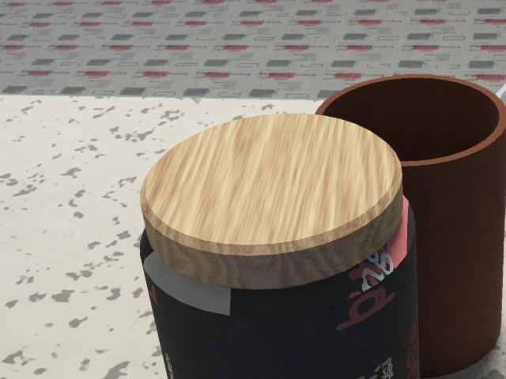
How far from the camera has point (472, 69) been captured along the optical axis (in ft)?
7.361

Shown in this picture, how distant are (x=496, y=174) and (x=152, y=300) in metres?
0.127

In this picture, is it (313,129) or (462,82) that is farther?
(462,82)

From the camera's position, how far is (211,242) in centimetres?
24.3

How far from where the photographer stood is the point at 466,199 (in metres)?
0.311

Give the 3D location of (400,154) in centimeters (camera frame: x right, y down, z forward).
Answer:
(6.0, -1.4, 37.4)

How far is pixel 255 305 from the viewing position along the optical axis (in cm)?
24.7

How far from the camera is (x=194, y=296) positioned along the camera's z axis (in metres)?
0.254

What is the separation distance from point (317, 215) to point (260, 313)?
0.100 ft

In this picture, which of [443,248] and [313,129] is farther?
[443,248]

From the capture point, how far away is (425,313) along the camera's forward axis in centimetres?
33.3

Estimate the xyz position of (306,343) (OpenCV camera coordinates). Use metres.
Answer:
(0.015, 0.042, 0.251)

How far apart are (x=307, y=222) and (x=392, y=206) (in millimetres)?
26

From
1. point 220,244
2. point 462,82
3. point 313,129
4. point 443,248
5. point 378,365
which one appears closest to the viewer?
point 220,244

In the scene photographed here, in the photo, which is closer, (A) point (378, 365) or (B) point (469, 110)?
(A) point (378, 365)

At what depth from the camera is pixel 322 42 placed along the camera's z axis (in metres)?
2.492

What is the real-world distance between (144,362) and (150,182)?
0.127 metres

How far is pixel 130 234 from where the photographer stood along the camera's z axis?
457mm

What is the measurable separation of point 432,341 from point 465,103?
9.1 centimetres

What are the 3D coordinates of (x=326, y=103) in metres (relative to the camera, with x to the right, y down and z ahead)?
(0.028, -0.032, 0.345)

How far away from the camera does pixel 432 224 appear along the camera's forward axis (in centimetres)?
31.3

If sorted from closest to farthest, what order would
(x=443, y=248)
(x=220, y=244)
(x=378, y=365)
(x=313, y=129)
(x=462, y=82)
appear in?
1. (x=220, y=244)
2. (x=378, y=365)
3. (x=313, y=129)
4. (x=443, y=248)
5. (x=462, y=82)

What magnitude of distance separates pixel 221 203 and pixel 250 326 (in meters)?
0.036
